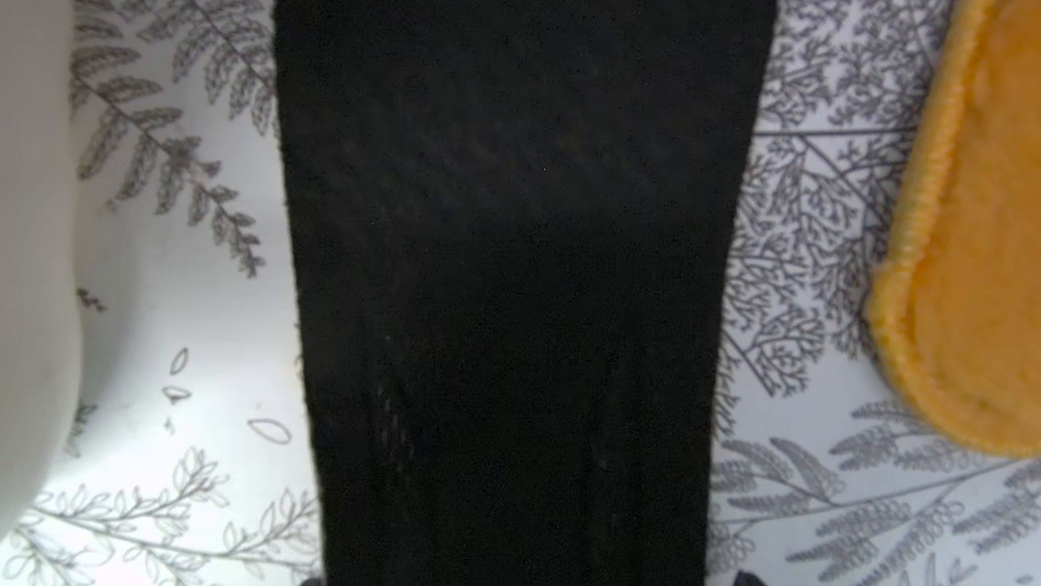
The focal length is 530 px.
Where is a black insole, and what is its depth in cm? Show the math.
Position in the image: (523, 201)
Opposite edges: (299, 303), (721, 303)
Size in the image = 721 − 299 = 422 px
Real size ≈ 7.0 cm
Depth = focal length × real size / size in the image = 530 × 7.0 / 422 = 8.8 cm
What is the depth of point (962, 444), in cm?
9.5
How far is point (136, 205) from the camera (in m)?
0.090
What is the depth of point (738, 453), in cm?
10.0
